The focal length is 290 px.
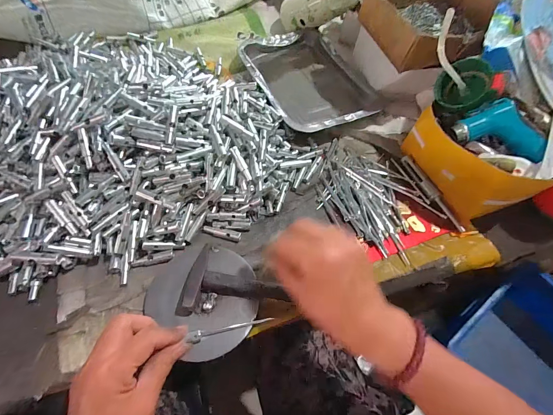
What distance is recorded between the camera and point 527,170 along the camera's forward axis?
0.371 meters

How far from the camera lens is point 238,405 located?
669 millimetres

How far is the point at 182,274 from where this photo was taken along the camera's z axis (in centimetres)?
34.4

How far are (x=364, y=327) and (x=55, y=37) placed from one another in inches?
28.58

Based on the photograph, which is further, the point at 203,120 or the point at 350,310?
the point at 203,120

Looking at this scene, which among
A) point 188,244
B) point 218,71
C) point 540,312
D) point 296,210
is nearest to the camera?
point 188,244

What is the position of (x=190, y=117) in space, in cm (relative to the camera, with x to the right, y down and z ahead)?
(-11.8, -12.3, 39.5)

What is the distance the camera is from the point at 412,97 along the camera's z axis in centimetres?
53.4

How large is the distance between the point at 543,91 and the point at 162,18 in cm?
67.4

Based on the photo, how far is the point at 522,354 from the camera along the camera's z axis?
76.1 centimetres

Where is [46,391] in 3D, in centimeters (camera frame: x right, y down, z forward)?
(-23.2, 18.5, 29.4)

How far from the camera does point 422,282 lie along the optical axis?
384 mm

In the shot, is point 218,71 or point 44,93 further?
point 218,71

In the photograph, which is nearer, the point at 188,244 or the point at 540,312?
the point at 188,244

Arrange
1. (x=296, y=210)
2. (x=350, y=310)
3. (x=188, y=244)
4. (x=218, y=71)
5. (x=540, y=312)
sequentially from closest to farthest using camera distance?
(x=350, y=310), (x=188, y=244), (x=296, y=210), (x=218, y=71), (x=540, y=312)

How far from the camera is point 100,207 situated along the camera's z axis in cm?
35.9

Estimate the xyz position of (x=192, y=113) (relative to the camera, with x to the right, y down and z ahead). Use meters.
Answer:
(-0.115, -0.129, 0.395)

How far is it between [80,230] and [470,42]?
584 millimetres

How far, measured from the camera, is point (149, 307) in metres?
0.335

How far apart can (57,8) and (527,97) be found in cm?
79.5

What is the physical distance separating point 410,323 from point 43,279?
407 mm

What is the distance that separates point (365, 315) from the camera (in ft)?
0.843

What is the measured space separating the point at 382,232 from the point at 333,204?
75mm
